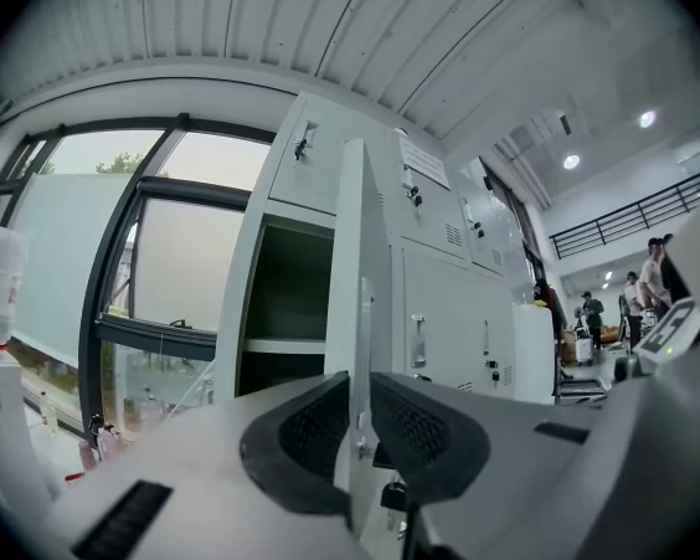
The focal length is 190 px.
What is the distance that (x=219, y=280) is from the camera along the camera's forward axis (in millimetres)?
973

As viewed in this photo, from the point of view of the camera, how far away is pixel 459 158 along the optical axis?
4.395ft

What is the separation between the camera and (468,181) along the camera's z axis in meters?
0.685

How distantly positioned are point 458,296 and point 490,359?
0.249 m

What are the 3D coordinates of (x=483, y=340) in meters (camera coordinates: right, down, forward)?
(0.392, 0.181, 0.466)

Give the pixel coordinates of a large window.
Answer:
(149, 270)

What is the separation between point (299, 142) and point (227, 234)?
92.3cm

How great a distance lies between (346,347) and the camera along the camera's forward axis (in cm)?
12.1

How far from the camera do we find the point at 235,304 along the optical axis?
0.246 meters

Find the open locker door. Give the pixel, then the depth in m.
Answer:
(350, 257), 0.135 m

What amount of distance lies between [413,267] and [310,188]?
10.88 inches

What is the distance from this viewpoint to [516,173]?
3245 mm

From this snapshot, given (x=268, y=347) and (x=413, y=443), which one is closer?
(x=413, y=443)

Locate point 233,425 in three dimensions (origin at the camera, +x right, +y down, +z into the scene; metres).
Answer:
(-0.038, 0.047, 0.046)

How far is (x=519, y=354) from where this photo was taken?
1.831 ft

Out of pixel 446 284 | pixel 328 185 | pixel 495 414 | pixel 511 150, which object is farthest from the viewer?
pixel 511 150

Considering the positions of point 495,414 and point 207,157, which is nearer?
point 495,414

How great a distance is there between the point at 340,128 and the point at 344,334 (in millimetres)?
544

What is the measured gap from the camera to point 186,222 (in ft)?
2.962
